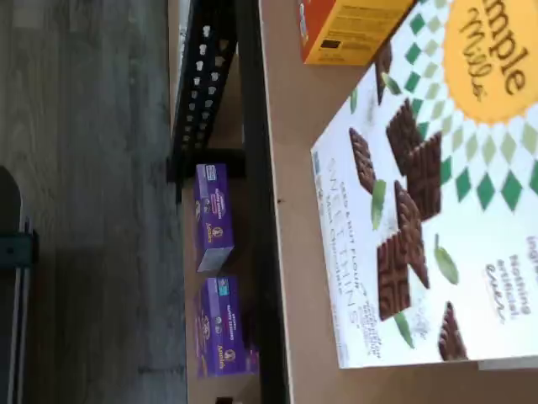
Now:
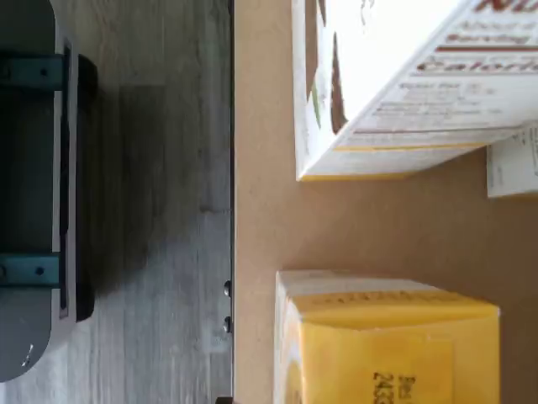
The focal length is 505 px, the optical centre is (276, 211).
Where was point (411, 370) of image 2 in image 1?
out of view
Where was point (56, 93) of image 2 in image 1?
[17, 269]
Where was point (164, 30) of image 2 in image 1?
[103, 196]
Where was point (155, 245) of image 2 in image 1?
out of view
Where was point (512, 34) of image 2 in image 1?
out of view
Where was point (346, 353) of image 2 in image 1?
out of view
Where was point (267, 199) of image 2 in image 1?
[319, 387]
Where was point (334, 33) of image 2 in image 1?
[448, 301]
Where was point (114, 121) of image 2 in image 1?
[49, 284]
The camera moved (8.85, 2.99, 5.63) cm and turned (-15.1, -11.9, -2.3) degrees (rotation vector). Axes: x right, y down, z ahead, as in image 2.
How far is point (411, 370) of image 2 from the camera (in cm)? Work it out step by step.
Match in image 1: out of view, so can't triangulate
Depth ≈ 10.6 cm
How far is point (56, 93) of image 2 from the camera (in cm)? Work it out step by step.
Match in image 1: (17, 269)
Lens distortion: small
Corrected for the turn = (17, 269) rotated by (15.1, 11.9, 2.3) degrees = (138, 128)
Disparity in x = 138 − 56 = 82 px
Pixels from centre = 138 − 276 = -138 px
Depth = (focal length × move right − pixels from centre × move ahead) / disparity = (505 × 8.85 − (-138) × 5.63) / 82 = (4469.25 − (-776.94)) / 82 = 5246.19 / 82 = 64.0 cm
